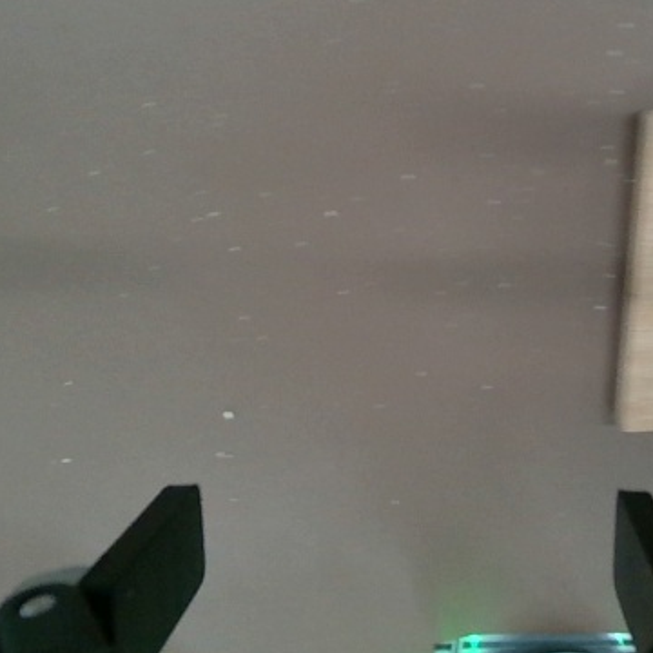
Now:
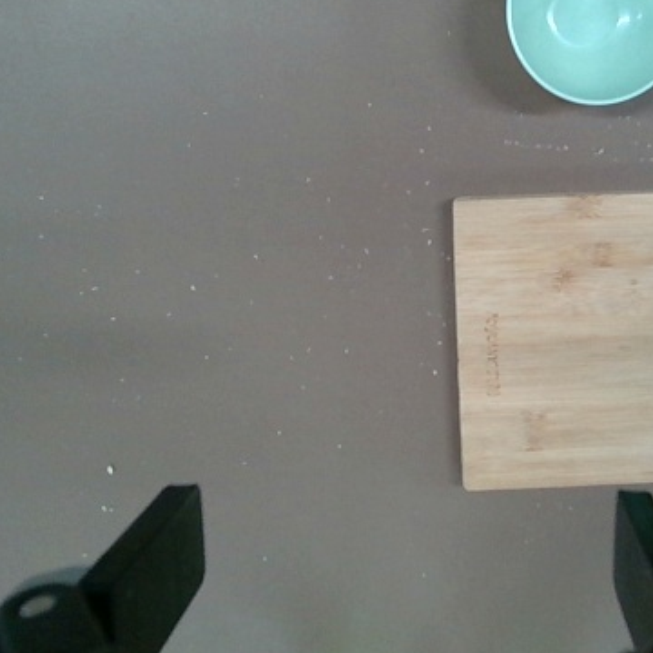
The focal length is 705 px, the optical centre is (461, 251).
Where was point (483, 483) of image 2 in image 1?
[643, 424]
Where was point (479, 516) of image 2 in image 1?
[629, 455]
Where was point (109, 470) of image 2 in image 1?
[227, 415]
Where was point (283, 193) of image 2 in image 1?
[445, 101]
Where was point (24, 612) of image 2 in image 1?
on the gripper
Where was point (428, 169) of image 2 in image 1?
[620, 75]
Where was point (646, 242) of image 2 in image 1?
out of view
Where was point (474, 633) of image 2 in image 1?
[607, 568]
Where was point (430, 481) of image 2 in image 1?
[581, 421]
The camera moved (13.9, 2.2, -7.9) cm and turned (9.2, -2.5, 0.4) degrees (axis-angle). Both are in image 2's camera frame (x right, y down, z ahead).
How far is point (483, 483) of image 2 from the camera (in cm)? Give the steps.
In image 1: (643, 424)
Lens distortion: small
Without the rotation = (643, 424) rotated by (-9.2, 2.5, -0.4) degrees = (689, 552)
Shift in x = 689 - 483 = 206 px
Pixels from centre = 689 - 461 = 228 px
Depth = (focal length × move right - pixels from centre × move ahead) / shift = (705 × 13.9 - 228 × (-7.9)) / 206 = (9799.5 - (-1801.2)) / 206 = 11600.7 / 206 = 56.3 cm
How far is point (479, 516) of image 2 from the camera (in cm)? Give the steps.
In image 1: (629, 455)
Lens distortion: small
Without the rotation = (629, 455) rotated by (-9.2, 2.5, -0.4) degrees = (676, 587)
Shift in x = 676 - 479 = 197 px
Pixels from centre = 676 - 461 = 215 px
Depth = (focal length × move right - pixels from centre × move ahead) / shift = (705 × 13.9 - 215 × (-7.9)) / 197 = (9799.5 - (-1698.5)) / 197 = 11498 / 197 = 58.4 cm
